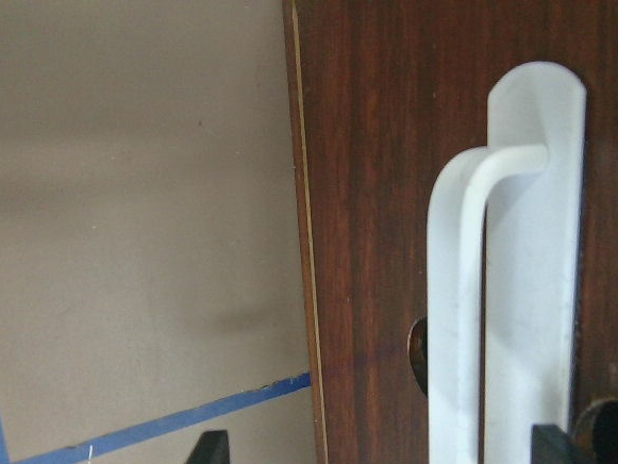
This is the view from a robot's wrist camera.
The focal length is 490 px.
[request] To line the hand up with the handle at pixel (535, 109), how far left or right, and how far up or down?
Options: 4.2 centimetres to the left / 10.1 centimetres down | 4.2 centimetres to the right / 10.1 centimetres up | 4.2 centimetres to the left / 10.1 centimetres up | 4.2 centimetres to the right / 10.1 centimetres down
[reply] 4.2 centimetres to the right / 10.1 centimetres up
